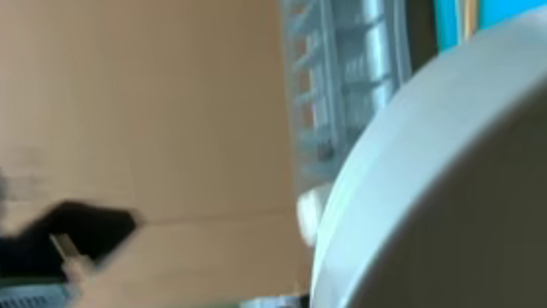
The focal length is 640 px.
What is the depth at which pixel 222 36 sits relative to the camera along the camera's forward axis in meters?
1.061

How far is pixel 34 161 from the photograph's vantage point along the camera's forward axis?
1.084 m

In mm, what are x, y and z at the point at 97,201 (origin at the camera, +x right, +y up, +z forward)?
(-294, -78, 1095)

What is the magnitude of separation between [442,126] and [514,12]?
36.5 centimetres

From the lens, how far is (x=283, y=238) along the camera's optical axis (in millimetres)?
1112

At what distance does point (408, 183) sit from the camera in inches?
3.17

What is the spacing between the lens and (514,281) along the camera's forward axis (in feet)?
0.418

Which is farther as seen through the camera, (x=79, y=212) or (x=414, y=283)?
(x=79, y=212)

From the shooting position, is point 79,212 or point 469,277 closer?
point 469,277

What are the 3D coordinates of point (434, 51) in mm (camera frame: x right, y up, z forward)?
(145, 92, 560)

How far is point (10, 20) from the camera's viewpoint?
3.431 ft

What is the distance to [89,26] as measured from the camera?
1.052 m

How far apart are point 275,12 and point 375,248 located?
3.309ft

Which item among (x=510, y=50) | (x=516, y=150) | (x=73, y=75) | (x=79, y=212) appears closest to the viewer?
(x=510, y=50)

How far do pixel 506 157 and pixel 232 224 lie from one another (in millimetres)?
1007

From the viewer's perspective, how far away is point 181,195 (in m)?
1.100

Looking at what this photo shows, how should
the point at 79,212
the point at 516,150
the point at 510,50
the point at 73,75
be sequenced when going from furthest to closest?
1. the point at 73,75
2. the point at 79,212
3. the point at 516,150
4. the point at 510,50

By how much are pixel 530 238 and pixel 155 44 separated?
98.8 centimetres

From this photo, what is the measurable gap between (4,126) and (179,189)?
303mm

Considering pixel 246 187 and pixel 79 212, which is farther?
pixel 246 187

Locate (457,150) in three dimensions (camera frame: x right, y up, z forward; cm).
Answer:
(2.2, 0.0, 7.5)

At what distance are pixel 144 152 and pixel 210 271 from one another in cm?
23.6

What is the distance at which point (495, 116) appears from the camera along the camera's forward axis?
0.073m
